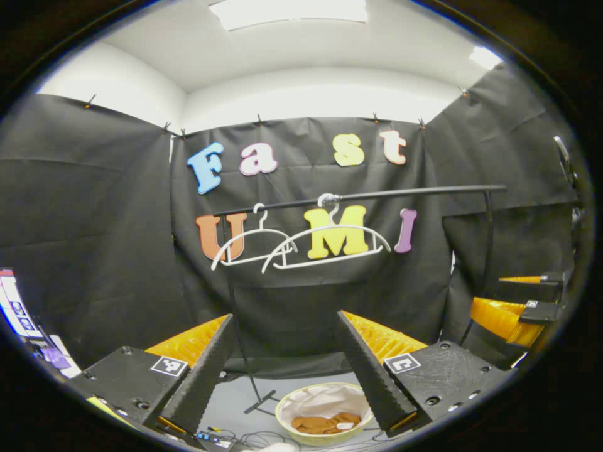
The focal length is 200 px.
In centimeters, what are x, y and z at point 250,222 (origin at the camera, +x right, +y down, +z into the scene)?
(-27.6, -2.2, 107.5)

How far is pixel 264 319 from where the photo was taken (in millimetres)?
998

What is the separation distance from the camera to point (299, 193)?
1076 mm

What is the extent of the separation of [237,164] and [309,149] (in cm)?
42.2

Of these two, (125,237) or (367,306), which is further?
(367,306)

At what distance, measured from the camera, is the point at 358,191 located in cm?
105.9

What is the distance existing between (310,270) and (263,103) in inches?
60.83

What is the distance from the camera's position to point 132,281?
2.274 feet

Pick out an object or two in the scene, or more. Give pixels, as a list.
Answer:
- folded brown garment [325, 422]
- black metal rail [361, 196]
- grey floor [243, 392]
- round pale-yellow laundry hamper [286, 422]

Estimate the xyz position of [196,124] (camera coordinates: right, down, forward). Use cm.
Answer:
(-94.9, -107.8, 147.5)

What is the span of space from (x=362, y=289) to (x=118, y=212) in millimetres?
1329

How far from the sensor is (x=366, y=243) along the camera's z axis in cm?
105.4

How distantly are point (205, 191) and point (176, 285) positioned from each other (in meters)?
0.642

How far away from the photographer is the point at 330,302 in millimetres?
1005

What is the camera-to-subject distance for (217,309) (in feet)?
3.414

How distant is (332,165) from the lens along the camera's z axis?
3.493 feet
